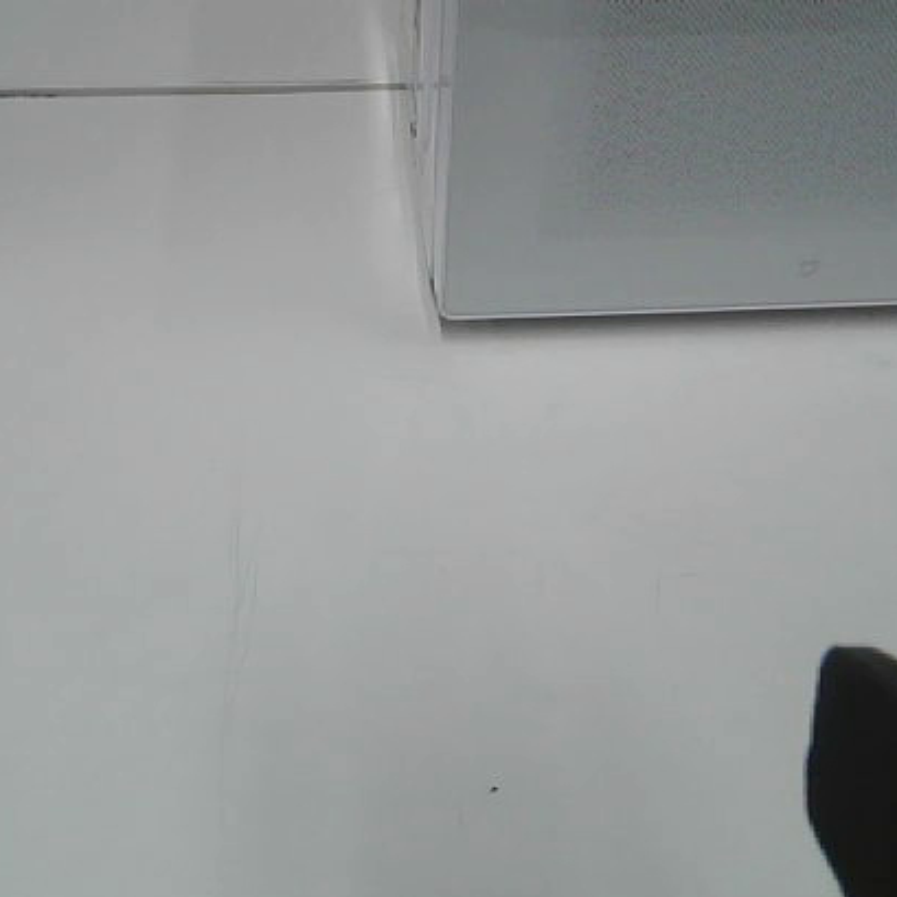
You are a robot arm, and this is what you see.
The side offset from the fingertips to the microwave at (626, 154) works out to 4.1 inches to the right.
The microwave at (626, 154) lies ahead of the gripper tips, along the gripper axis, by 15.1 inches.
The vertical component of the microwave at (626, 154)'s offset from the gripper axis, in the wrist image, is 1.5 inches up.
